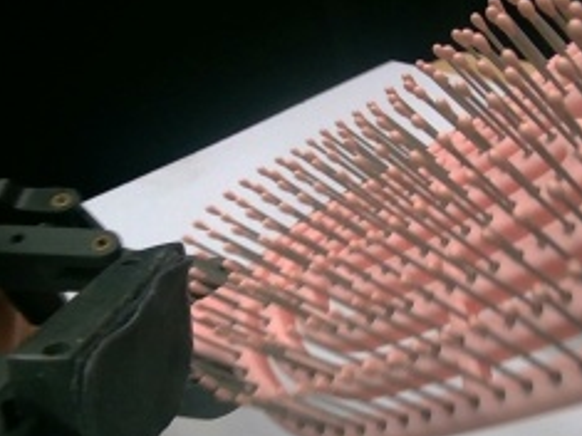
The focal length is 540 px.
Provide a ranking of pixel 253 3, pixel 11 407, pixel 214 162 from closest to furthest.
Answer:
pixel 11 407
pixel 214 162
pixel 253 3

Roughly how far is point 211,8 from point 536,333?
1.093 meters

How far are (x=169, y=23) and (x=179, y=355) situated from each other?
1.042 meters

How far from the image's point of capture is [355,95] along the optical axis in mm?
534

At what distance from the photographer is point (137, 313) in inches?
3.11

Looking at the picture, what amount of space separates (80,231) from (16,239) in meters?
0.017

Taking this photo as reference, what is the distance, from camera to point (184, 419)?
25.2cm

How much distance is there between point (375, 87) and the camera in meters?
0.539

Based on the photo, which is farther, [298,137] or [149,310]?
[298,137]

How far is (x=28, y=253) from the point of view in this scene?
0.521ft

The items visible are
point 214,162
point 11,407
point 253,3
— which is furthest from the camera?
point 253,3

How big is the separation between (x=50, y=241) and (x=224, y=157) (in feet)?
1.081

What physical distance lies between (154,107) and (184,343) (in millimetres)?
1043

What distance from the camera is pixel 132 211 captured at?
1.445 ft

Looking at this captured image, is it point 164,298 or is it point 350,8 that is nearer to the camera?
point 164,298

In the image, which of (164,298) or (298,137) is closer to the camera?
(164,298)

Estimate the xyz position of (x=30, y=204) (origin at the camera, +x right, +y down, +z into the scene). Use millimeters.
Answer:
(-78, -4, 172)

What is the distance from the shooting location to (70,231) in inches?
6.52

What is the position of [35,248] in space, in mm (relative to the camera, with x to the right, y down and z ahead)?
(-71, 9, 160)

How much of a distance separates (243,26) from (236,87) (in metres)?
0.123

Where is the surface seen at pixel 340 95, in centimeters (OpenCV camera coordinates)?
(5.1, -12.3, 54.3)

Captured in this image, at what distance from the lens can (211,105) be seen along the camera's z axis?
3.734 ft

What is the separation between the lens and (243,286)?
0.156 m
